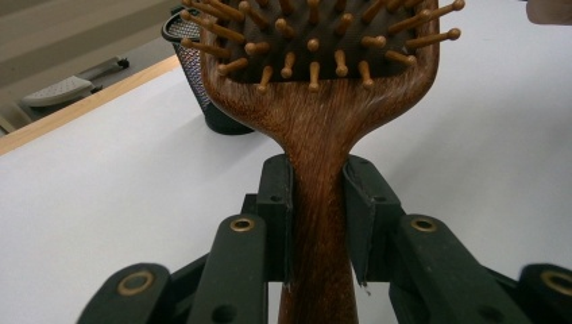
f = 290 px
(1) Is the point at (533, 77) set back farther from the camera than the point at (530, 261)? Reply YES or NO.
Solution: YES
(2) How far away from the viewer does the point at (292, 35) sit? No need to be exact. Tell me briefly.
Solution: The depth is 85 mm.
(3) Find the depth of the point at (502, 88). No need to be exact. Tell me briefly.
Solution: Approximately 273 mm.
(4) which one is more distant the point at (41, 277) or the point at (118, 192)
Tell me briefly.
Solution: Looks like the point at (118, 192).
